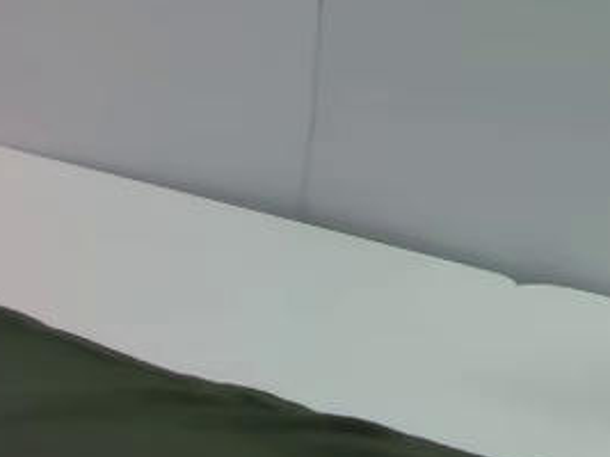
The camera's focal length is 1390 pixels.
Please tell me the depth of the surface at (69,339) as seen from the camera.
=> around 753 mm
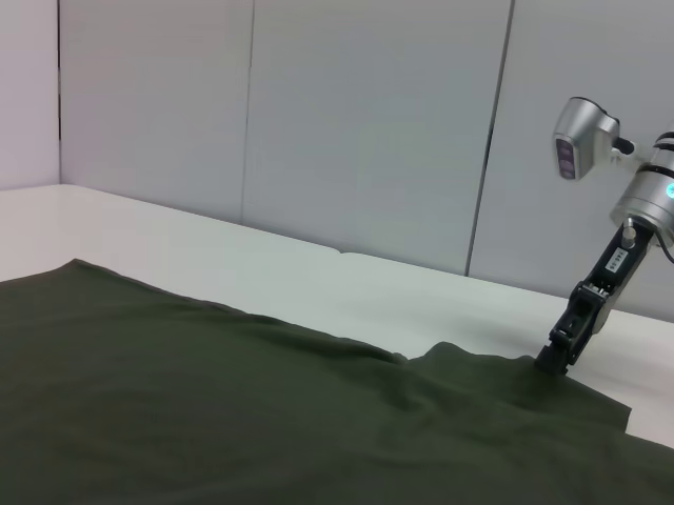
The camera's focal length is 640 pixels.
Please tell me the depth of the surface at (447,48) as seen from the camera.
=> around 859 mm
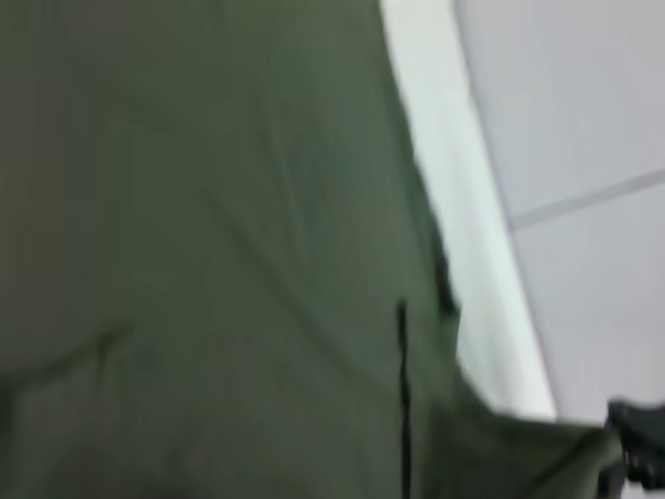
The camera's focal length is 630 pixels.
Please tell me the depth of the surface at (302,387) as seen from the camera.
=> around 358 mm
